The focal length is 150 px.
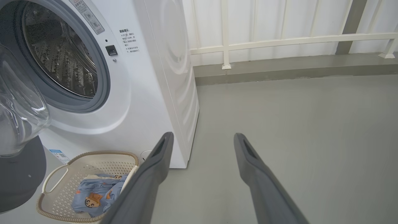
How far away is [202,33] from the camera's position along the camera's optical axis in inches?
42.36

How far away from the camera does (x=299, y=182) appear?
485 mm

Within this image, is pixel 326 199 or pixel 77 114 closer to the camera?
pixel 326 199

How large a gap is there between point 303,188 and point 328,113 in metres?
0.448

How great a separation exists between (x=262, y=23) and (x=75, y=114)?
113.1cm

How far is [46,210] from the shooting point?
42.2cm

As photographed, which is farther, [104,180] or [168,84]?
[104,180]

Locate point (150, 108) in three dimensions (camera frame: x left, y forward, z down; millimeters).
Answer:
(129, 419, -7)

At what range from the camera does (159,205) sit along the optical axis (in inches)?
19.42

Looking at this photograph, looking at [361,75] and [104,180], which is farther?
[361,75]

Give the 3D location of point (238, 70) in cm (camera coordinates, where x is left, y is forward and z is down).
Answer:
(-29.3, 112.9, -30.0)

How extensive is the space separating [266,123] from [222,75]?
1.672 feet

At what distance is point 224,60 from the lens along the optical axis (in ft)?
3.635

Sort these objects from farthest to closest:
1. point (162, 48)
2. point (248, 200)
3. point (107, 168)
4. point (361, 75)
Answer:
point (361, 75) > point (107, 168) > point (248, 200) > point (162, 48)

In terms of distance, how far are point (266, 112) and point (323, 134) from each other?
0.253 metres

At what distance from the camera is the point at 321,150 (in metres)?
0.567

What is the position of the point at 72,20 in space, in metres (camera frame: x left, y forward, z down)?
(0.267, 0.318, -0.193)

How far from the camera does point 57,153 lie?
2.032ft

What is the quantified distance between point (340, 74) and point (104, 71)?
1.302 meters

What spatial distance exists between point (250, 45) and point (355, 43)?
2.402ft

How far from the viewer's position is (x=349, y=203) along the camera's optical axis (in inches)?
16.08

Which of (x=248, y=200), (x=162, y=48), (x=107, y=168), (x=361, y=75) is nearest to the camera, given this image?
(x=162, y=48)

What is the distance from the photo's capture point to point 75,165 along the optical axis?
21.29 inches
